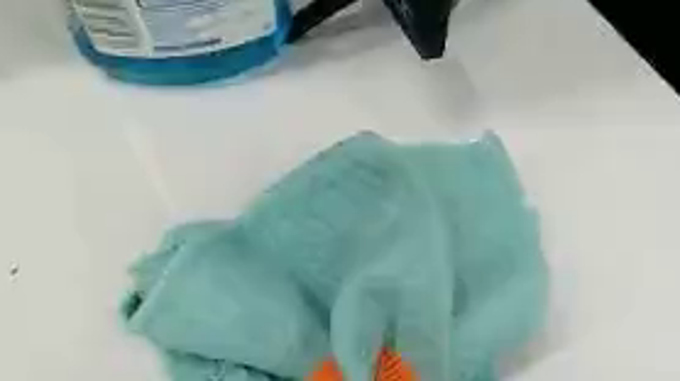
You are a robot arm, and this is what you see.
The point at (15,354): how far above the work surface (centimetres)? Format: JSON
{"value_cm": 0.0}
